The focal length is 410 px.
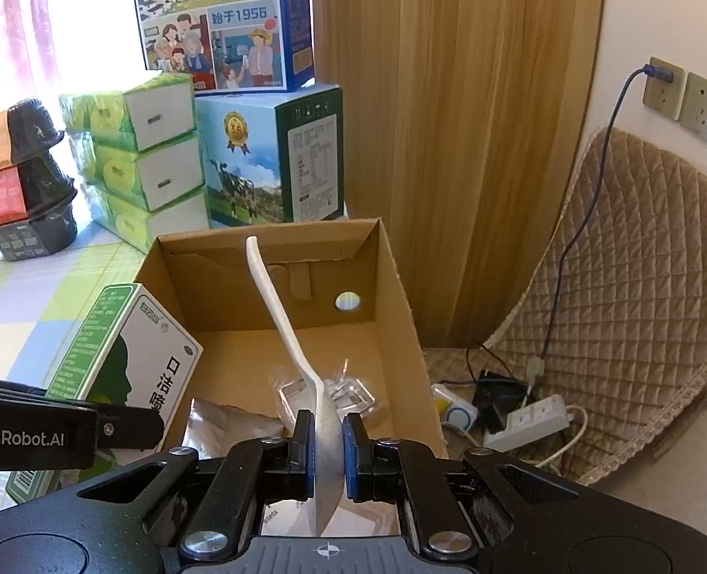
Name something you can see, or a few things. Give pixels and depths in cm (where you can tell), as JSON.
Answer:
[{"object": "quilted cushion", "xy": [635, 300], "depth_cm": 51.5}, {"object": "silver foil pouch", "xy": [223, 422], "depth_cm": 30.3}, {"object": "white plastic spoon", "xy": [284, 327]}]

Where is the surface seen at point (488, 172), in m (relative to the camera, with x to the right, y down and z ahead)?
(0.250, -0.213, 0.723)

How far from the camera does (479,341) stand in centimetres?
98.8

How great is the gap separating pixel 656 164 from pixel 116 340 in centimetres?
65.4

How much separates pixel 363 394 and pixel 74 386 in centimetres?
24.3

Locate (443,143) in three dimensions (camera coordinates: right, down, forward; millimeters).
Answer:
(155, -248, 677)

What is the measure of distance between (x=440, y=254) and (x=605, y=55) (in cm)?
52.7

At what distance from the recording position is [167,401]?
0.592ft

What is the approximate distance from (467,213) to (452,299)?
0.217m

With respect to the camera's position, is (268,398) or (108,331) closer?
(108,331)

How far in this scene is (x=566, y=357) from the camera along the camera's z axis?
671 mm

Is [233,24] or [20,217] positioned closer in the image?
[233,24]

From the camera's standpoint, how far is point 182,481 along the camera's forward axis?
2.88 inches

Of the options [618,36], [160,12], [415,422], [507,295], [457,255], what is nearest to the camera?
[415,422]

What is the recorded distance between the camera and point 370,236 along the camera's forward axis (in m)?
0.382

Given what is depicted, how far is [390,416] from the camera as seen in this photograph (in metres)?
0.361

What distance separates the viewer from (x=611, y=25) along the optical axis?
0.519 metres

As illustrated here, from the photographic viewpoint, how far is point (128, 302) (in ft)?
0.545
